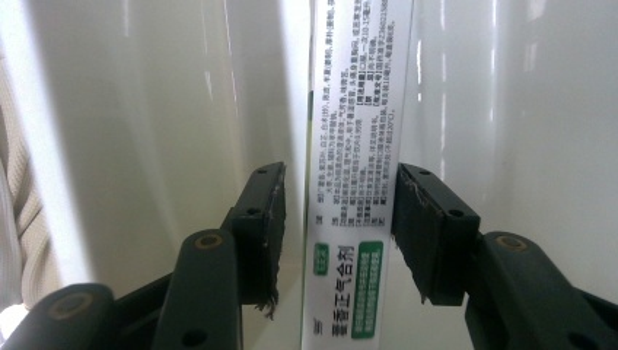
How far back from the lens is pixel (185, 181)? 199 mm
Say the depth of pixel (548, 117). 190 mm
From the camera, how far is pixel (452, 175)? 197 mm
How far does pixel (163, 244) lie from the point of view of this shot? 208 mm
Please report the distance between the lens and pixel (575, 178). 197 mm
